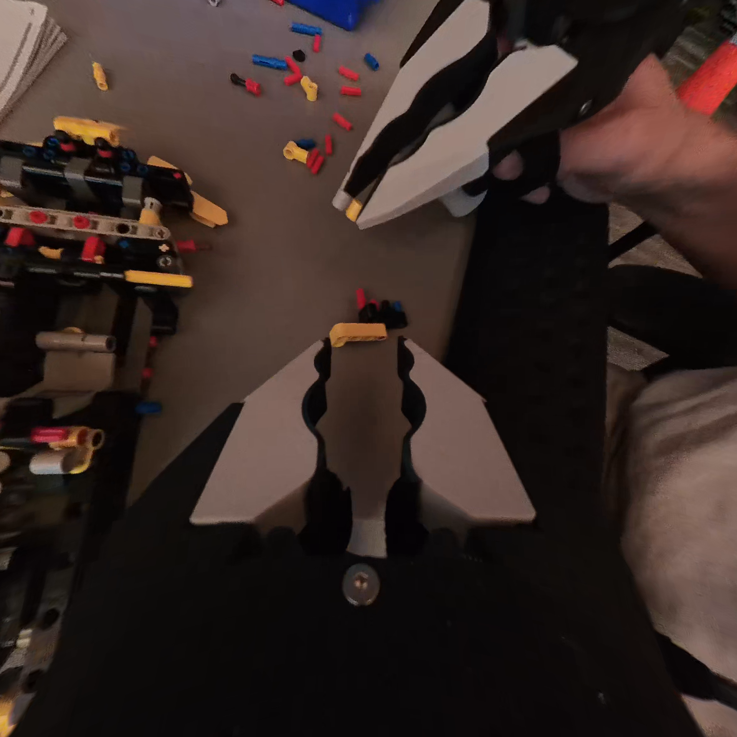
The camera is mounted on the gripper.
(1) Give the 3D distance separating the spot at (693, 582) and the spot at (63, 623). (in centimeters)
Solution: ~26.2 centimetres
(2) Please verify whether the lens is less than 10 centimetres from the spot at (151, 93).
Solution: No.
(3) Checking: how far is the spot at (693, 582) from my camera right now in centimeters?
Solution: About 15.0 centimetres from the camera.
(4) Which object, the spot at (63, 623) or the spot at (382, 26), has more distance to the camera?
Solution: The spot at (382, 26), it's more distant.
(5) Relative to the camera, is the spot at (428, 414) farther off than the spot at (96, 142)?
Solution: No.
